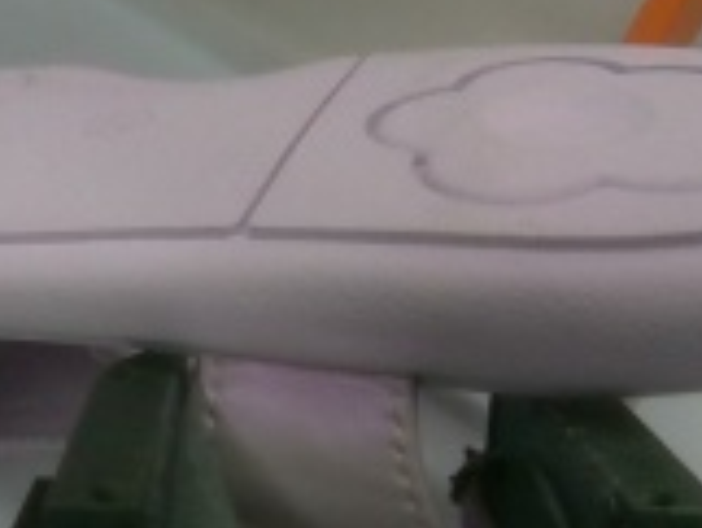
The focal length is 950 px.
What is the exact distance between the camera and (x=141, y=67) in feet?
0.75

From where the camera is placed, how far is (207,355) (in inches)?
3.17

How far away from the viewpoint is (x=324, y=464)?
0.08 metres

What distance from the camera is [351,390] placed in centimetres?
7.7

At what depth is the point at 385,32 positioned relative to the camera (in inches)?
9.08

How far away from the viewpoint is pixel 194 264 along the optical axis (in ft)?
0.25

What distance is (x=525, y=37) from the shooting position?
0.23m

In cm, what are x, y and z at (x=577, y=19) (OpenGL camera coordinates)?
(5.4, 5.8, -24.2)

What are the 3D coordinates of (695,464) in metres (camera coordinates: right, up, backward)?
(0.061, -0.036, -0.172)

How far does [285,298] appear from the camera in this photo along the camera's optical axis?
7.6 centimetres

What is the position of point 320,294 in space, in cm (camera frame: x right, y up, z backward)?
(-0.3, -0.2, -7.5)

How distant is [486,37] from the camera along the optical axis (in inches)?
9.18
